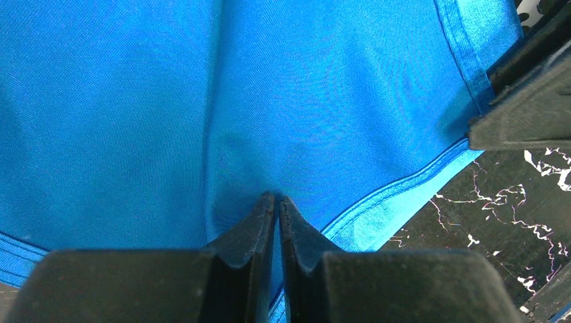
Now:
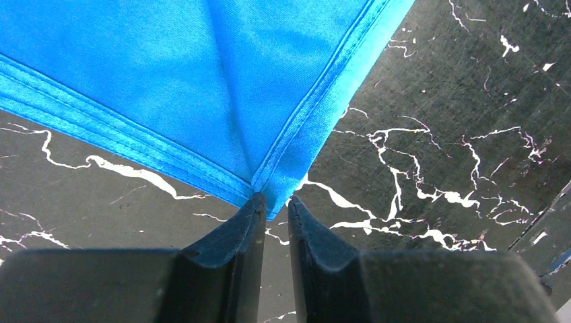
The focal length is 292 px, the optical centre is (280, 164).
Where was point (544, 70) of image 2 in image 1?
[493, 255]
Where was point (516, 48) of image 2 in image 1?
[477, 241]
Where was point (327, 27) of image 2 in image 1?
[348, 235]
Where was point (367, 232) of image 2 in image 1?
out of view
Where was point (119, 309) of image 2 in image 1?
on the gripper
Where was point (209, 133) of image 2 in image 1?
hidden
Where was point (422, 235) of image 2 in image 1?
out of view
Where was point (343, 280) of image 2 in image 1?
on the gripper
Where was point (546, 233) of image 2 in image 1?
out of view
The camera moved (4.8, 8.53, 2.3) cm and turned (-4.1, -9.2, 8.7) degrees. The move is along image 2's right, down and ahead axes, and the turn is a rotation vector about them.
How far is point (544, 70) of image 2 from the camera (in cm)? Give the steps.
Same point in image 1: (493, 255)
Lens distortion: small
Without the rotation = (493, 255) rotated by (4.1, 9.2, -8.7) degrees = (582, 203)
Parallax in y = 203 - 70 = 133 px
Pixels from centre = 203 - 164 = 39 px
Depth = (focal length * move down - pixels from centre * move ahead) / parallax = (292 * 8.53 - 39 * 2.3) / 133 = (2490.76 - 89.7) / 133 = 2401.06 / 133 = 18.1 cm
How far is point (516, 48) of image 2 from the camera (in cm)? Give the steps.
Same point in image 1: (477, 241)
Lens distortion: small
Without the rotation = (477, 241) rotated by (4.1, 9.2, -8.7) degrees = (560, 190)
Parallax in y = 190 - 48 = 142 px
Pixels from centre = 190 - 164 = 26 px
Depth = (focal length * move down - pixels from centre * move ahead) / parallax = (292 * 8.53 - 26 * 2.3) / 142 = (2490.76 - 59.8) / 142 = 2430.96 / 142 = 17.1 cm
